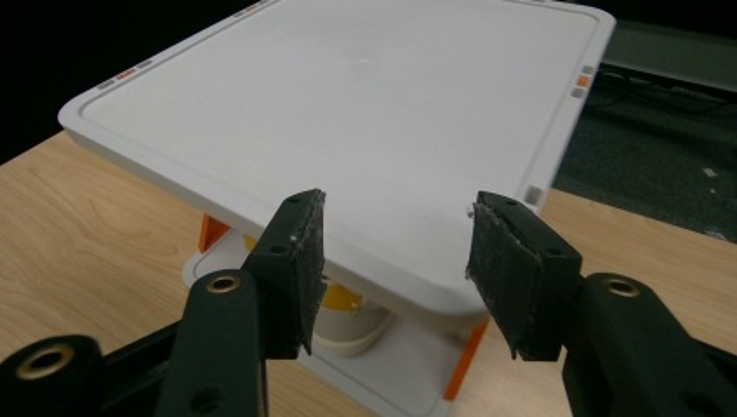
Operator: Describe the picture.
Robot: Two dark gripper fingers are in front of a white two-level stand with orange supports on a light wooden surface, with a white and yellow object on its lower level.
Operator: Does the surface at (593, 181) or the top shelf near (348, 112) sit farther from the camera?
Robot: The surface at (593, 181).
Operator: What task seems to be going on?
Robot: A gripper seems to be reaching toward a white two-level stand, perhaps to handle it or something on it.
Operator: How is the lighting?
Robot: Dim, with a dark background
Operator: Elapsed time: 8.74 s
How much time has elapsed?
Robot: The elapsed time is 8.74 s.
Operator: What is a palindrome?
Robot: A palindrome is a word or phrase that reads the same forwards and backwards.
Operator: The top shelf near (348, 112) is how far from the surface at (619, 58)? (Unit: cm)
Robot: Roughly 172.5cm.
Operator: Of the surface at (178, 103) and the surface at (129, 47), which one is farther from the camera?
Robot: The surface at (129, 47).
